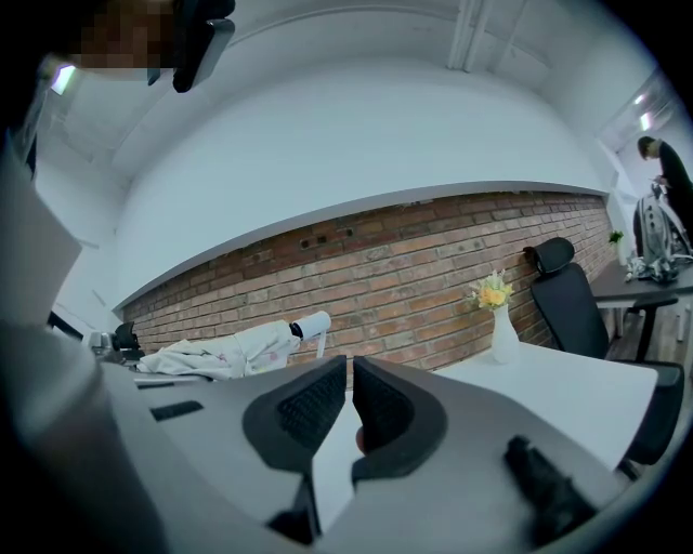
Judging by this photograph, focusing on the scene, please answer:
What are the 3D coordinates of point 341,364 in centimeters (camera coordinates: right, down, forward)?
(-0.5, 5.6, 9.7)

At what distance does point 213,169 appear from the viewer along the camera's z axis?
0.628 m

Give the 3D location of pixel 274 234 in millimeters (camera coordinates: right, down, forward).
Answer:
(-316, -181, 649)

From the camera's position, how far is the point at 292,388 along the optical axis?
0.205 feet

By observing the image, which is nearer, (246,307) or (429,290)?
(429,290)

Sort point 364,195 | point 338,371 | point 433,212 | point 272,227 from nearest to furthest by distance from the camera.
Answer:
point 338,371
point 364,195
point 272,227
point 433,212

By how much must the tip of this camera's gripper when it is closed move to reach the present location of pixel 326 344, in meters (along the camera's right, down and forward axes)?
(-0.083, 0.217, 0.513)

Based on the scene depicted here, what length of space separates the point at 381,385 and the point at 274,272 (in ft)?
2.330

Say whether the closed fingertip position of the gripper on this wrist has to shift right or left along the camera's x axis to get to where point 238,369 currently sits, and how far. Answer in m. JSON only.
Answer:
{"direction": "left", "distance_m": 0.122}

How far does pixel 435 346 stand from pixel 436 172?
689 millimetres

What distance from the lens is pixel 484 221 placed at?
0.631 metres

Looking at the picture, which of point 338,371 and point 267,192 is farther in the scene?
point 267,192

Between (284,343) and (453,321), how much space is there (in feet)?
2.113

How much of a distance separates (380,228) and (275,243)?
1.557ft

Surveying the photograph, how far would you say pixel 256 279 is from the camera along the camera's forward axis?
0.693m

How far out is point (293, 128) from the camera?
0.631 meters

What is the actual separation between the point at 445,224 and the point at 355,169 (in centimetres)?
44.9

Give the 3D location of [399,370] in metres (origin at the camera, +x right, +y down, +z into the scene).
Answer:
(0.028, 0.053, 0.083)

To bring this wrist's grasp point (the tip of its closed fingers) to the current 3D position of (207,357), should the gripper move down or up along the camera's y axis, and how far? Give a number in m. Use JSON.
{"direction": "down", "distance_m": 0.038}

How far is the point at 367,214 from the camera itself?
68.3 cm

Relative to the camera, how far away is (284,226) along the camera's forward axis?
612 millimetres

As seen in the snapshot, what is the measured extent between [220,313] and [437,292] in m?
1.016

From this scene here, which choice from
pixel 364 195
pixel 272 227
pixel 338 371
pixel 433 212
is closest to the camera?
pixel 338 371

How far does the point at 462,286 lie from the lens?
602mm

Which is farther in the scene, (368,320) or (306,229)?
(306,229)

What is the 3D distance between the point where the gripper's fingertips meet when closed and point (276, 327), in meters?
0.131

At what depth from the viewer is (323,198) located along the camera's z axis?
55.6 centimetres
